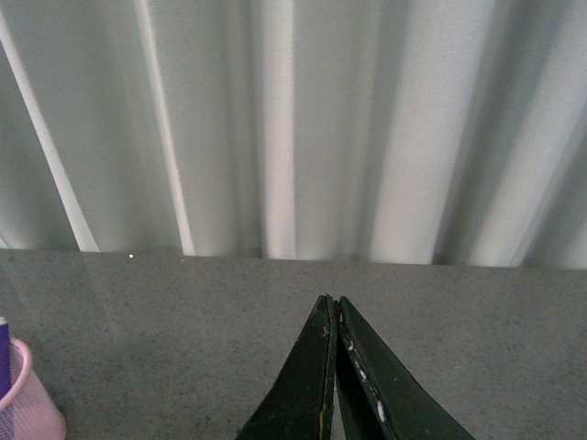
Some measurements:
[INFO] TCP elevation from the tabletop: 26.8 cm
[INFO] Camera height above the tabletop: 33.9 cm
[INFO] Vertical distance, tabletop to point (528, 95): 24.6 cm
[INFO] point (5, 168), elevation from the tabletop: 13.6 cm
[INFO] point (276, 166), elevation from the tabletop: 15.8 cm
